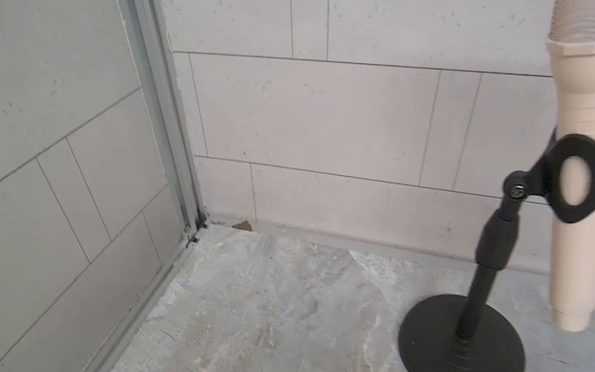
In this image, the surface at [327, 288] is behind the surface at [590, 183] by roughly 207mm.
Relative to the camera, the surface at [251, 124] is deeper than the surface at [40, 367] by 127mm.
The picture puts the surface at [321, 304] at a depth of 429mm.
From the surface at [321, 304] to the surface at [327, 288] it is 23mm.
Between the surface at [188, 190] and the surface at [479, 187], the one that comes first in depth is the surface at [479, 187].
From the surface at [590, 183] to the surface at [40, 367] it is 477mm.
